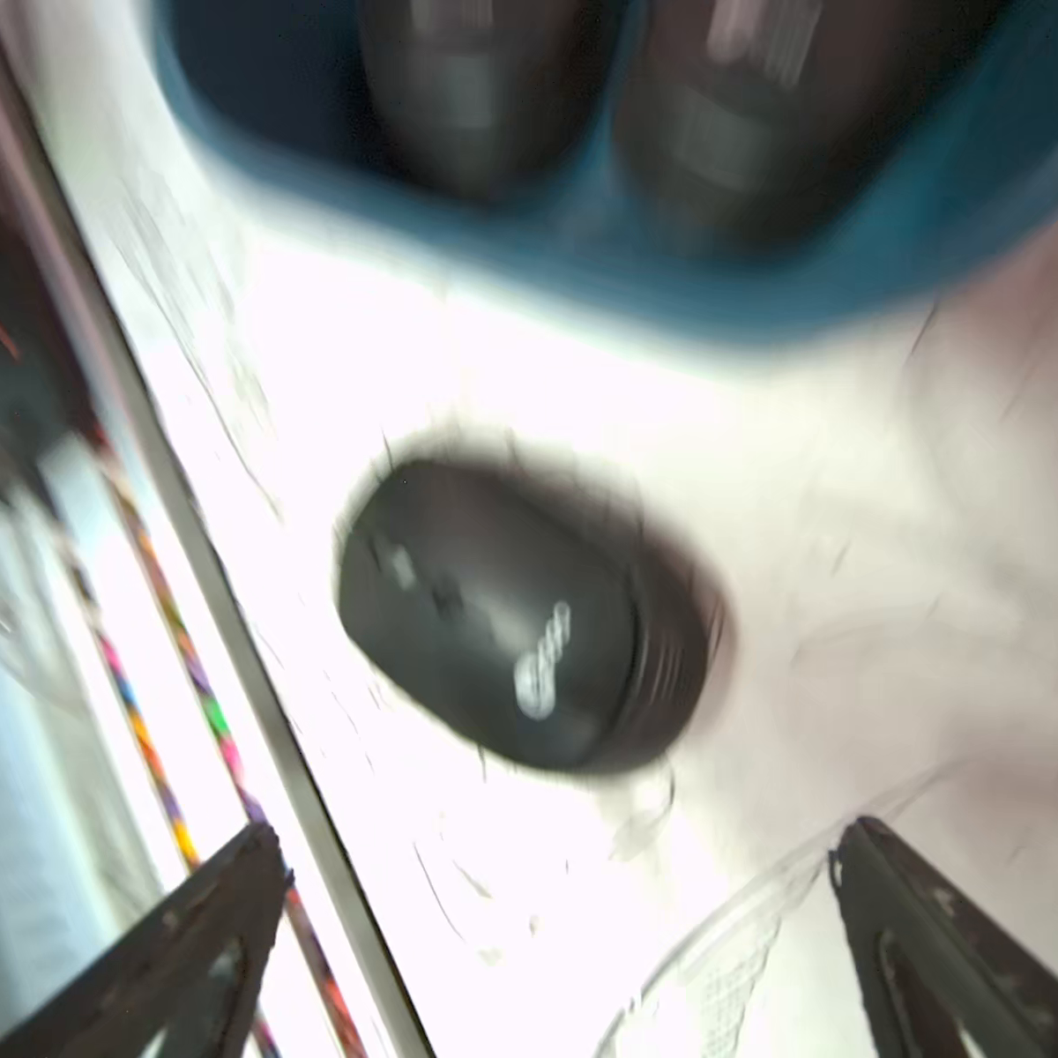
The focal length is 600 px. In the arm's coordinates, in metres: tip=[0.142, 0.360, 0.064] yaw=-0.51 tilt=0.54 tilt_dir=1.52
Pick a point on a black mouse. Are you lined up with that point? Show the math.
Black mouse: at (517, 607)
Going straight down, the gripper lands at: (604, 771)
Offset right in the picture ≈ -0.018 m
Offset up in the picture ≈ 0.034 m
Picture right, in the arm's axes = (cos(yaw), sin(yaw)) = (cos(-0.51), sin(-0.51)) = (0.873, -0.488)
Picture up, in the arm's axes = (-sin(yaw), cos(yaw)) = (0.488, 0.873)
Move = offset right · picture right + offset up · picture up = -0.018 · (0.873, -0.488) + 0.034 · (0.488, 0.873) = (0.001, 0.038) m
Target = tip + move = (0.142, 0.360) + (0.001, 0.038) = (0.143, 0.398) m
Distance to move = √(0.001² + 0.038²) = 0.038 m
Lined up (within 0.02 m)? 0.038 ≥ 0.02, so no
